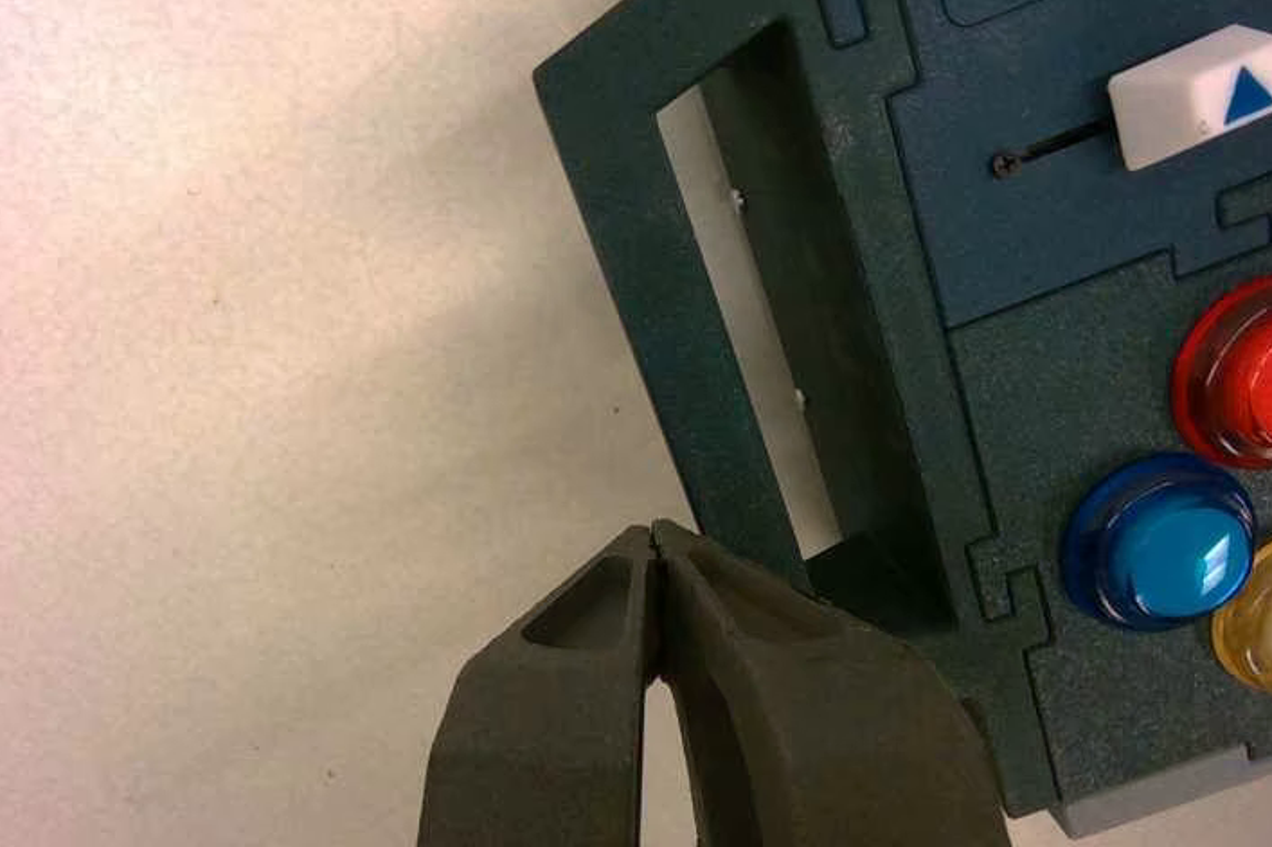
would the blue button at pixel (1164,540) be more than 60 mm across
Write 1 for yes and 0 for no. 0
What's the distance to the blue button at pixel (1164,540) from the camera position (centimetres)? 12.7 cm, roughly.
